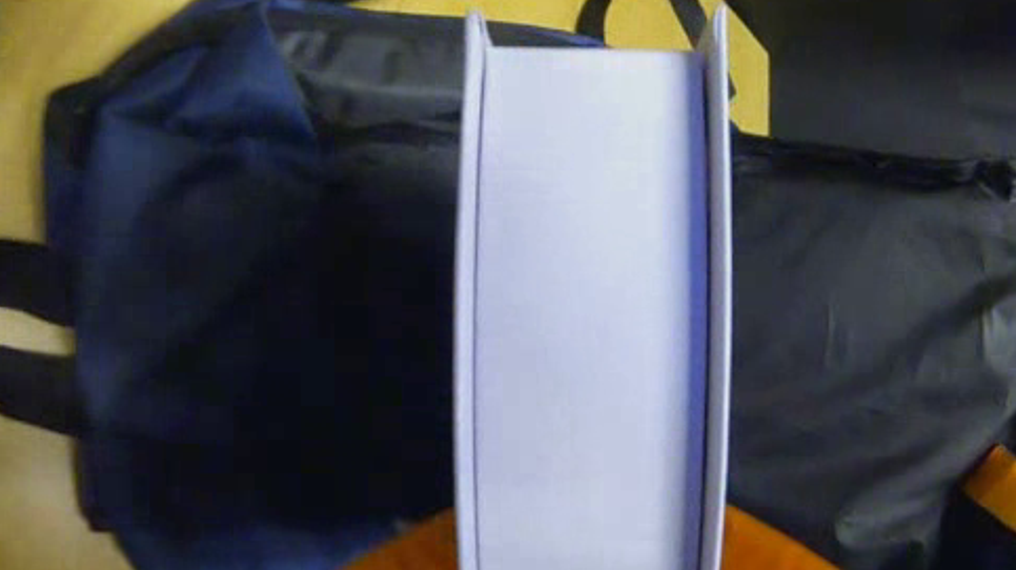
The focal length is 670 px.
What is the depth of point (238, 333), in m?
0.208
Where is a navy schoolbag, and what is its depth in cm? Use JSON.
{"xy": [228, 306], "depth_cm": 20.8}
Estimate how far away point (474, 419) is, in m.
0.096
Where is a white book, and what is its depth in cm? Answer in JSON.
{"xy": [587, 345], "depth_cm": 9.8}
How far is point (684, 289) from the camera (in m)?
0.099
